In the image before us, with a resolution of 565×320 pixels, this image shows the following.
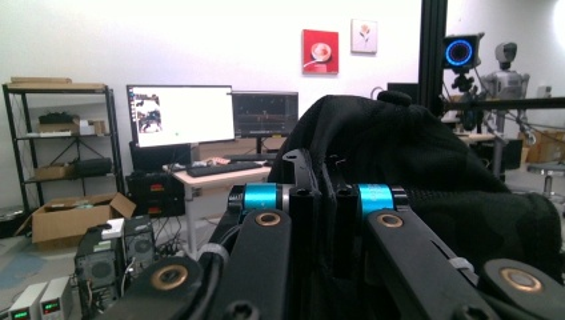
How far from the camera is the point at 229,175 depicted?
5.209 feet

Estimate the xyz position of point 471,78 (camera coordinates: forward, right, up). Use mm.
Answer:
(1202, 788, 343)

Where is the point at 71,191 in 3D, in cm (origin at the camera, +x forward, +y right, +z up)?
(277.4, -204.4, -30.3)

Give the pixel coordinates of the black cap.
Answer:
(427, 174)

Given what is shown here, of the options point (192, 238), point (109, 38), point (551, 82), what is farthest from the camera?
point (551, 82)

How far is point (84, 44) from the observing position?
8.664 ft

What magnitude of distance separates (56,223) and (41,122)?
1.037 m

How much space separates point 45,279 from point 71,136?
1.252 meters

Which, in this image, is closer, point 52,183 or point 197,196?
point 197,196

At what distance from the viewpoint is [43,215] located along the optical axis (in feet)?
6.772

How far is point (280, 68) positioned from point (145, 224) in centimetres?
228.5

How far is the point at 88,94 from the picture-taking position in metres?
2.738

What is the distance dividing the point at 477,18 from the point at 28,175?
5.416 meters

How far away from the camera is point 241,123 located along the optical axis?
2.013 metres

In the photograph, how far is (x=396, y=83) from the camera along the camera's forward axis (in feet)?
9.950

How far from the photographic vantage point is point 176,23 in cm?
287.2

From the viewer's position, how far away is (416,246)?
0.063 meters

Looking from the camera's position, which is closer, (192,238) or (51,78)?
(192,238)
